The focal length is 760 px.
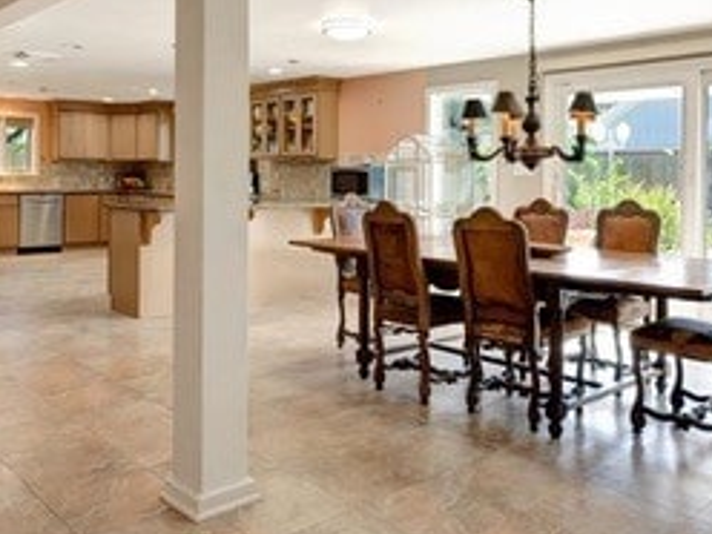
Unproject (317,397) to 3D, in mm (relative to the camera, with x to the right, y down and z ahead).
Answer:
(-203, 656, 4091)

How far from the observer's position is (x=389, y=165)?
7.76 metres

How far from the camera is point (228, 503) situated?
2.74 meters

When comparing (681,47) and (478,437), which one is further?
(681,47)

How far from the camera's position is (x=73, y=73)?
788 cm

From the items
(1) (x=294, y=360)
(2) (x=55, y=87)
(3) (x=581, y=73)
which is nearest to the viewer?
(1) (x=294, y=360)

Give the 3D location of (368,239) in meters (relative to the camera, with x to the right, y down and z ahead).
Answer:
(0.07, -0.17, 4.18)

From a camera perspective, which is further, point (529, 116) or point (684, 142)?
point (684, 142)

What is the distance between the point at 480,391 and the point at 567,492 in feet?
4.03

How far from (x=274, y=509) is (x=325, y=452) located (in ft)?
1.89

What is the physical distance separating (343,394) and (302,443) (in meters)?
0.77

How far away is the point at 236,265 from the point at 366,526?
970 millimetres

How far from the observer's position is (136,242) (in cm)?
597

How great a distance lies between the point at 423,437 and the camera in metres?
3.51

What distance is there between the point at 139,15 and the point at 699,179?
423cm

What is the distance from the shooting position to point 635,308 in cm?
420

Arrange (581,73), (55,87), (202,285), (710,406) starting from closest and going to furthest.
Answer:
(202,285) → (710,406) → (581,73) → (55,87)

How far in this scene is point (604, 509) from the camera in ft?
9.11

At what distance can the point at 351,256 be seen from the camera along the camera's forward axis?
4747 millimetres

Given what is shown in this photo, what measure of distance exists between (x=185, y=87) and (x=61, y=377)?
2.40 metres

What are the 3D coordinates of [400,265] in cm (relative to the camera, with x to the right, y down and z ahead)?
(23, -3, 405)

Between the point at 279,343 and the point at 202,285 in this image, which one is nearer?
the point at 202,285

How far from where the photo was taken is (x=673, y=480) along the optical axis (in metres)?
3.03
